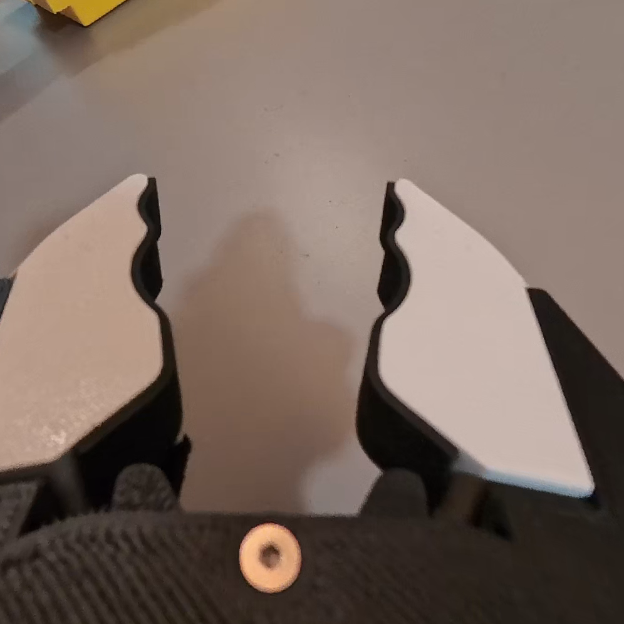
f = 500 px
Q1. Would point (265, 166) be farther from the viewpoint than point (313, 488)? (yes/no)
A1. Yes

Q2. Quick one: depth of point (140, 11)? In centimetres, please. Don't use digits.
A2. Forty-one centimetres

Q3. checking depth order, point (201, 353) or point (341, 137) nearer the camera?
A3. Point (201, 353)

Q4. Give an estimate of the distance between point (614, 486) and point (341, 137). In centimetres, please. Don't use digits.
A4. Twenty-two centimetres

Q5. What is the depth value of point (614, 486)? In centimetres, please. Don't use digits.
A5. Seven centimetres

